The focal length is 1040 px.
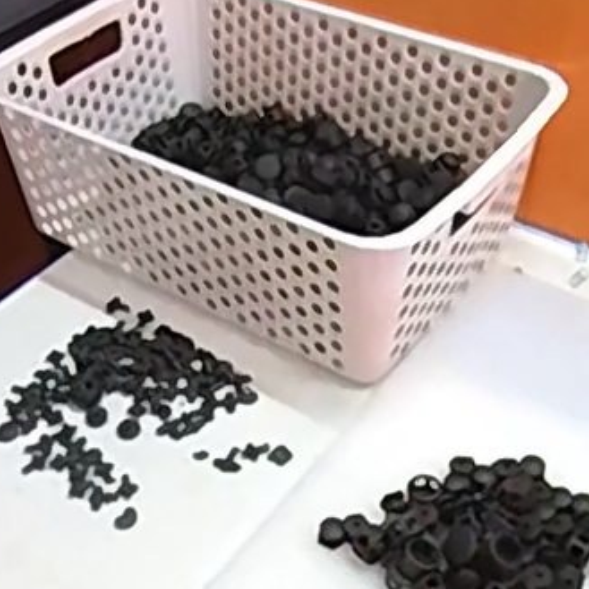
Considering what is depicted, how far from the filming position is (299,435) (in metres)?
0.552

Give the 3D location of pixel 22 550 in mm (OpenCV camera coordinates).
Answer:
(-133, 125, 503)

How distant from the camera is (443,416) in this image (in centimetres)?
54.4

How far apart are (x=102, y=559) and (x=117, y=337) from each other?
15.7 centimetres

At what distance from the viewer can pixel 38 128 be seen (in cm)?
62.8

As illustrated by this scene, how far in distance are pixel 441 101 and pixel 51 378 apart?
0.301 m

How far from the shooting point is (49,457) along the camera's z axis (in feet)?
1.793

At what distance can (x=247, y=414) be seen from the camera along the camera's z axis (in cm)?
56.9

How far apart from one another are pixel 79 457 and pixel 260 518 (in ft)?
0.351

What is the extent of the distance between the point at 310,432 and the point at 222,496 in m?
0.060

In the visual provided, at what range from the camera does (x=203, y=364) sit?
596 millimetres

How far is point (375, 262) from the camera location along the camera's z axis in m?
0.512

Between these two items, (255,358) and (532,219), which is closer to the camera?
(255,358)

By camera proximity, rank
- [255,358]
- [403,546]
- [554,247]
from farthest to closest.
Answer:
[554,247] → [255,358] → [403,546]

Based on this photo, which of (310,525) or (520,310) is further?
(520,310)

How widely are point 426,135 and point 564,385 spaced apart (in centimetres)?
20.5

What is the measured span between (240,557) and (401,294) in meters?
0.158

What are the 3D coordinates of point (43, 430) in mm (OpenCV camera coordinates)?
(-136, 74, 560)

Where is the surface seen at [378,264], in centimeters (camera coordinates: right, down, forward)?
(4.1, -1.5, 51.3)

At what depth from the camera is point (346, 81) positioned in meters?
0.709

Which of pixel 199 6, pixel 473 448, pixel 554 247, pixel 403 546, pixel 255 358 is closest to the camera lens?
pixel 403 546

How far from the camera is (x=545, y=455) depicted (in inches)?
20.59

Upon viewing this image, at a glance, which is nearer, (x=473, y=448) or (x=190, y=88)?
(x=473, y=448)
